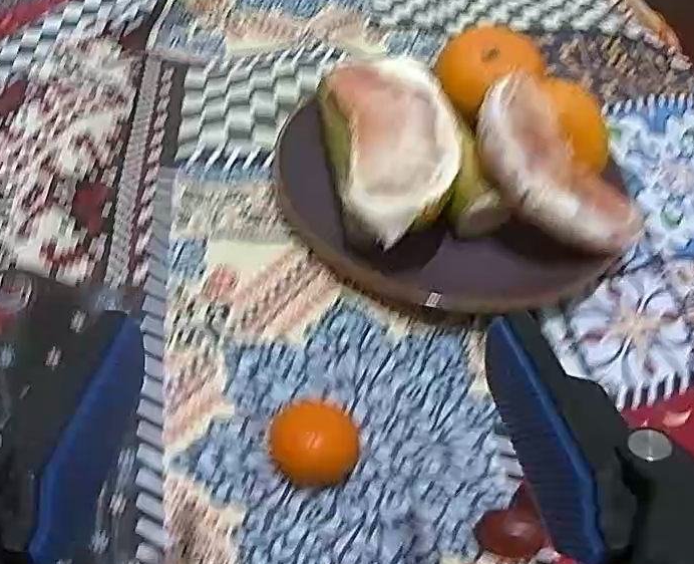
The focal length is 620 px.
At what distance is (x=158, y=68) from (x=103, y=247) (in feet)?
0.495

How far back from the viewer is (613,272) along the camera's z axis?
1.002ft

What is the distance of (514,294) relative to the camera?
0.892 feet

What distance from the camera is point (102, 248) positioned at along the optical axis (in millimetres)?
273

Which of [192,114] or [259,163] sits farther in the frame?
[192,114]

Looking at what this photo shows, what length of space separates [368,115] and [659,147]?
0.723 feet

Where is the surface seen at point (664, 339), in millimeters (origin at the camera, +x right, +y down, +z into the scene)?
(157, 35, 280)

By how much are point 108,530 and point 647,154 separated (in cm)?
36.9

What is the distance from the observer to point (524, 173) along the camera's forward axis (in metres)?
0.269

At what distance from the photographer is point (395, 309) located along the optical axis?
0.927 ft

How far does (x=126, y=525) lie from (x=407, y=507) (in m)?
0.104

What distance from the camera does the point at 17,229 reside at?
260 millimetres

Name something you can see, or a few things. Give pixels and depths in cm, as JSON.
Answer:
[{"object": "loose orange", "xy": [314, 442], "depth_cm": 21.7}]

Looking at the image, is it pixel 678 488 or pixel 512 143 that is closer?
pixel 678 488

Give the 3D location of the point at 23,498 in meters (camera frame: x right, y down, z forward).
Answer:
(-0.041, 0.030, 0.069)

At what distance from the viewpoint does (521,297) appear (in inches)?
10.47

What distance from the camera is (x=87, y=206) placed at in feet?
0.911

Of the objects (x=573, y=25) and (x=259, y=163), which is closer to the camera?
(x=259, y=163)
